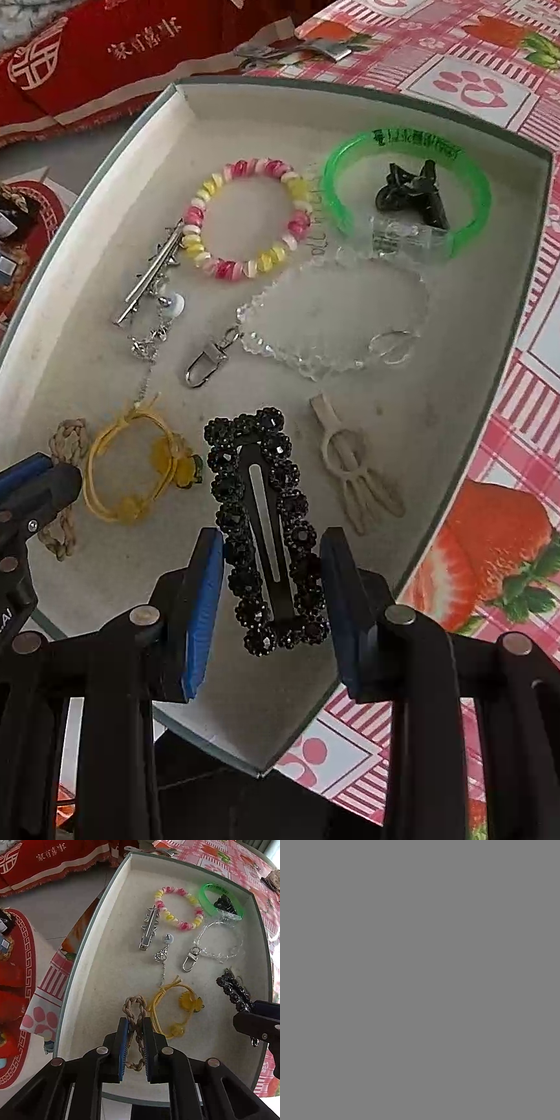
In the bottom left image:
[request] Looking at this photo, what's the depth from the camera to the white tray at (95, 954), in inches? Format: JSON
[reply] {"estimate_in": 6}
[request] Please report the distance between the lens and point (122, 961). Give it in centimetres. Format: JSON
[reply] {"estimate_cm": 15}
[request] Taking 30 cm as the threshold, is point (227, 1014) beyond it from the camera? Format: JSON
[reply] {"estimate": false}
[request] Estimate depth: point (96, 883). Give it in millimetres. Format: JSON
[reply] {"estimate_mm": 825}
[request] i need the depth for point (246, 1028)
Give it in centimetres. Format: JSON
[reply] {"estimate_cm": 10}
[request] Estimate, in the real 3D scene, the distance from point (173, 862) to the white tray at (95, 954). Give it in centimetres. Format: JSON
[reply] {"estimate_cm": 18}
